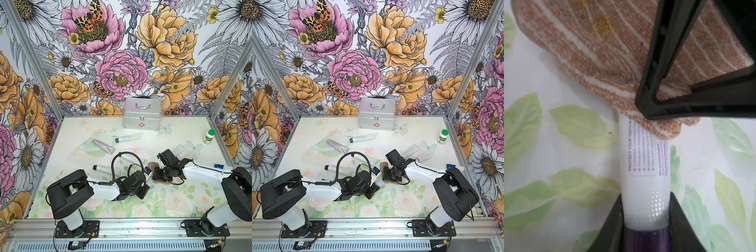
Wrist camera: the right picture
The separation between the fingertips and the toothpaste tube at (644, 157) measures 3.4 cm.
